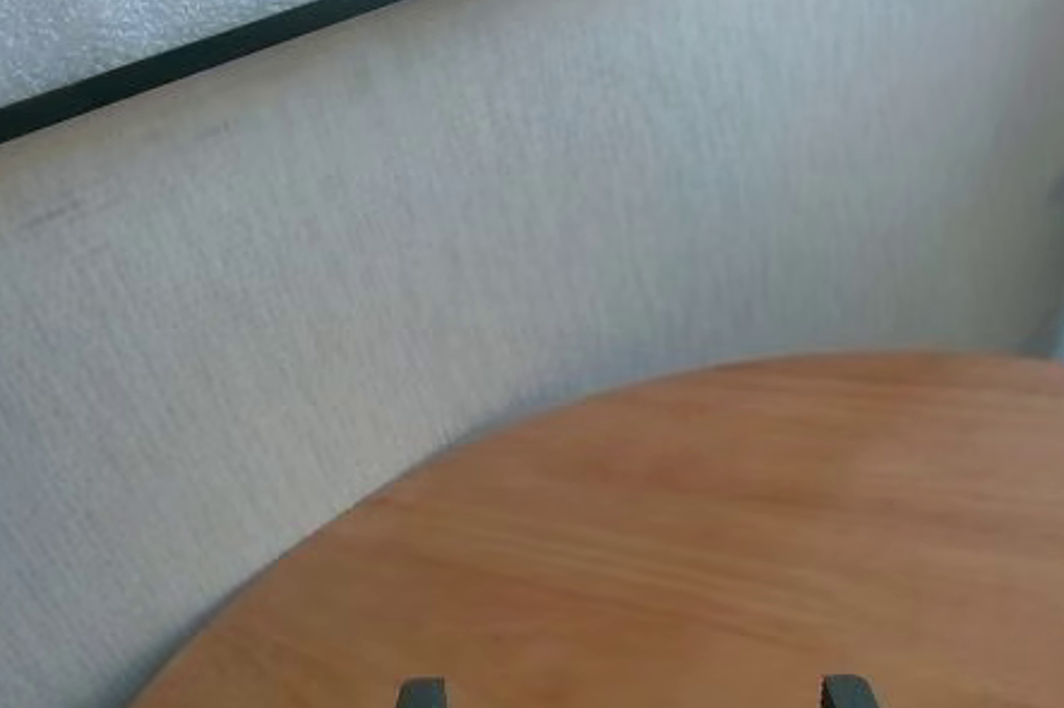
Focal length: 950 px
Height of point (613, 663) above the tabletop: 0.0 centimeters
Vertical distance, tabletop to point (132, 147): 21.8 centimeters
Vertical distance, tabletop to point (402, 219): 13.5 centimeters
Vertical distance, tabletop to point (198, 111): 22.2 centimeters
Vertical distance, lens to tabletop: 28.3 centimeters
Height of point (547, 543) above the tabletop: 0.0 centimeters
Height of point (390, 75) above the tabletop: 20.5 centimeters
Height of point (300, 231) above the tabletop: 15.3 centimeters
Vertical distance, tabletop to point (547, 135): 14.1 centimeters
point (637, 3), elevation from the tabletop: 19.1 centimeters
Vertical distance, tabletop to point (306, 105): 20.7 centimeters
